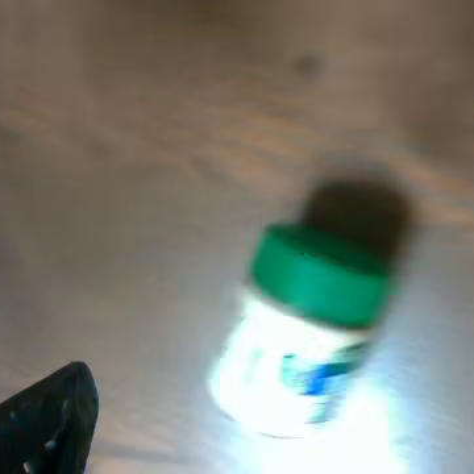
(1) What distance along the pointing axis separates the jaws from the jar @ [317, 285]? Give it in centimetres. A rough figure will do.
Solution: 9 cm
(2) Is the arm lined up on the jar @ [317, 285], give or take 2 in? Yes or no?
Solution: yes
